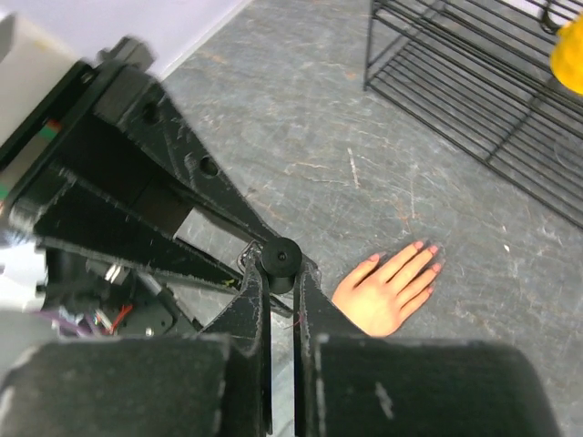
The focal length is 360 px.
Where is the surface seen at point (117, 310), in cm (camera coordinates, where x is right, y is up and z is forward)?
(-23.9, -12.7, 49.3)

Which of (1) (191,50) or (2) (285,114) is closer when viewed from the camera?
(2) (285,114)

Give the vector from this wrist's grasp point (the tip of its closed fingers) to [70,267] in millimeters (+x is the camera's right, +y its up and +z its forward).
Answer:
(-239, -32, 240)

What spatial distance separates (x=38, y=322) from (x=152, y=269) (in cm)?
51.6

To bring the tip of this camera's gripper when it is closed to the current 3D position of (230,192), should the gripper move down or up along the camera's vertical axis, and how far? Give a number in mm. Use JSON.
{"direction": "up", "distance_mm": 32}

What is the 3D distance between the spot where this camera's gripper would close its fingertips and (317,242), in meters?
0.35

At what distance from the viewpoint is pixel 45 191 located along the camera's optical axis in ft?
0.35

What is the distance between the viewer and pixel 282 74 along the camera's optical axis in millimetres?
605

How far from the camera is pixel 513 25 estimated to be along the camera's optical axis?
56.8 cm

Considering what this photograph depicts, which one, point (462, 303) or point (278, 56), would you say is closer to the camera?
point (462, 303)

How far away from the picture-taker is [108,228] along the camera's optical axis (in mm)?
123

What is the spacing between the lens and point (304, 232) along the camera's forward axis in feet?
1.67

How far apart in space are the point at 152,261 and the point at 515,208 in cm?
49.4

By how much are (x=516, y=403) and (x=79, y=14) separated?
69.7 cm

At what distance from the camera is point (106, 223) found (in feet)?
0.40

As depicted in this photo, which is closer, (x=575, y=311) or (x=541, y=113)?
(x=575, y=311)

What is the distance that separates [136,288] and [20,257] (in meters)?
0.16

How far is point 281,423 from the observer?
0.40 metres

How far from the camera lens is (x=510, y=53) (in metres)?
0.55

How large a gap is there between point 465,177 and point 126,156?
1.575ft

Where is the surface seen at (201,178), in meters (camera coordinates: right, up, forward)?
(-0.036, 0.016, 0.144)

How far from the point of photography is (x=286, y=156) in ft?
1.81

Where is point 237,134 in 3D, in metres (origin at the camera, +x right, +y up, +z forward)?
(-0.085, 0.138, 0.579)

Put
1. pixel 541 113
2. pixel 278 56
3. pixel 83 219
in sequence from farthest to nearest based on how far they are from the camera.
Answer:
pixel 278 56 → pixel 541 113 → pixel 83 219

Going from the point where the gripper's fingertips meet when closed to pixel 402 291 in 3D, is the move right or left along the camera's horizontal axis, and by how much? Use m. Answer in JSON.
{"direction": "right", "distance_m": 0.142}

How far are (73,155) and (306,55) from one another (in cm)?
57.0

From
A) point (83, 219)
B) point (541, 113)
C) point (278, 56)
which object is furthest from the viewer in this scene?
point (278, 56)
